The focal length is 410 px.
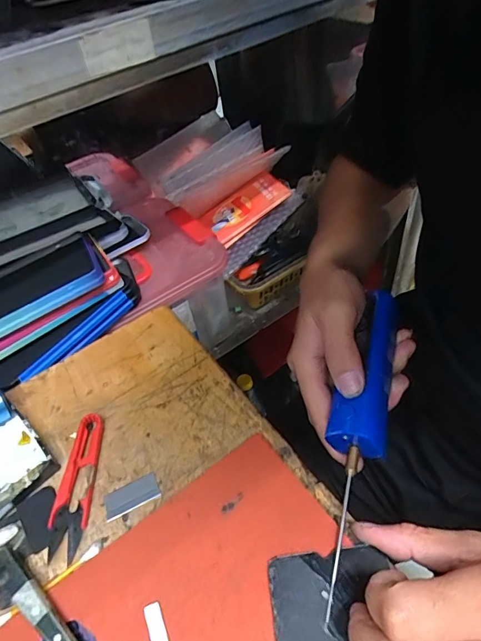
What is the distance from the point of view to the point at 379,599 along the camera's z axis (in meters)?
0.183

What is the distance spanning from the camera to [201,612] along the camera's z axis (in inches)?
9.25

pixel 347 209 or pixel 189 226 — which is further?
pixel 189 226

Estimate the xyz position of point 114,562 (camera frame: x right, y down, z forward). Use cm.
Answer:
(-8.0, 15.3, 25.9)

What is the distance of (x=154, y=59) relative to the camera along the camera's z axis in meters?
0.279

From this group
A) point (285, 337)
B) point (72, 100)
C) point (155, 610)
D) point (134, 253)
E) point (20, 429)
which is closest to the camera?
point (155, 610)

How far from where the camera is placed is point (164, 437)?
316 mm

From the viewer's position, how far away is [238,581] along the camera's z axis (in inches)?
9.53

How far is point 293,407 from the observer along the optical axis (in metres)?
0.848

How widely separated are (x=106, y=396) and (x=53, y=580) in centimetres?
13.4

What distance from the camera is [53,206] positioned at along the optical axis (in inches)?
21.92

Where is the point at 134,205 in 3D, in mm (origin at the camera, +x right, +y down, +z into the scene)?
(-152, -166, 587)

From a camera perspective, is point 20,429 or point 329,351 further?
point 20,429

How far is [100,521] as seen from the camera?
0.919 ft

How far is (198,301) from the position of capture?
510 millimetres

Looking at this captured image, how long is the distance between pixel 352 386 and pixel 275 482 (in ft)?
0.278

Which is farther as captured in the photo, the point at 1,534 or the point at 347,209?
the point at 347,209

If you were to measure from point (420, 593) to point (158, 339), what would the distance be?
277mm

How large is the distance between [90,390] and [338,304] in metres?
0.222

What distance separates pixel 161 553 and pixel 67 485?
0.282ft

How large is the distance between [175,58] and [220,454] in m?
0.285

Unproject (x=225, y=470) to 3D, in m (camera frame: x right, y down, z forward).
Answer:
(-0.010, 0.105, 0.287)

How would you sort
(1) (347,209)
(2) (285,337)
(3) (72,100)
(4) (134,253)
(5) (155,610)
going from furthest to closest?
(2) (285,337), (4) (134,253), (1) (347,209), (3) (72,100), (5) (155,610)
